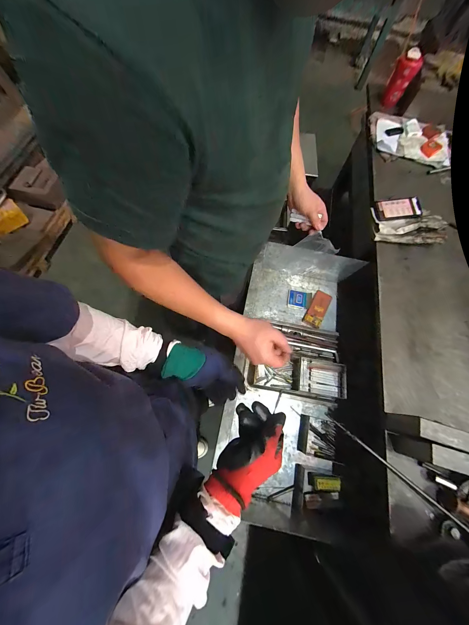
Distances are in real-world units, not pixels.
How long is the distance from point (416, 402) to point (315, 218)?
0.519m

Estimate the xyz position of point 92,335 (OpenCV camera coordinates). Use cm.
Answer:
(-21.7, 3.5, 34.1)

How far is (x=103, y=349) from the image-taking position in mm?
354

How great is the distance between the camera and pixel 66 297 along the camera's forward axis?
0.274 m

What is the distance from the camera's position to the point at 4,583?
0.413 ft

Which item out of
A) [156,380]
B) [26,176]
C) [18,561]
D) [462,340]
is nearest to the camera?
[18,561]

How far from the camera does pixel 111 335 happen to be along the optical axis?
14.08 inches

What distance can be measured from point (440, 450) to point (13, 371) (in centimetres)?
67.7

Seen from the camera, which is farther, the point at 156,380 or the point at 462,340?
the point at 462,340

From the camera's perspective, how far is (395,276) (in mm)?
701

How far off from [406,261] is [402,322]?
0.216 meters

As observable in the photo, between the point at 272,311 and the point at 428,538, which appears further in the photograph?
the point at 272,311

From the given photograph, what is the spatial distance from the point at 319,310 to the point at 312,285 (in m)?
0.117

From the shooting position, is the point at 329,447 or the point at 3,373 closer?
the point at 3,373

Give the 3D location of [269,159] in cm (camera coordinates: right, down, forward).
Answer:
(5.7, -25.2, 36.8)

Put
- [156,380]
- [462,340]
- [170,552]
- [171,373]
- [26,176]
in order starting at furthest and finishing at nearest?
[26,176], [462,340], [156,380], [171,373], [170,552]

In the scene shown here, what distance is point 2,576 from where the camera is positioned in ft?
0.414

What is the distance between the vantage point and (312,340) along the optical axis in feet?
2.608

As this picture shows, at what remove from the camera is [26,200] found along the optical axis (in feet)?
4.483

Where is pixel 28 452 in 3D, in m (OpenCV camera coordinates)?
(-0.138, 0.093, 0.149)

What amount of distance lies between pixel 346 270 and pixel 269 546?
4.663 feet

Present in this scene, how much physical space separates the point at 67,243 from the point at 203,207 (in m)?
1.324

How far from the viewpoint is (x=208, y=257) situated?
0.533 metres
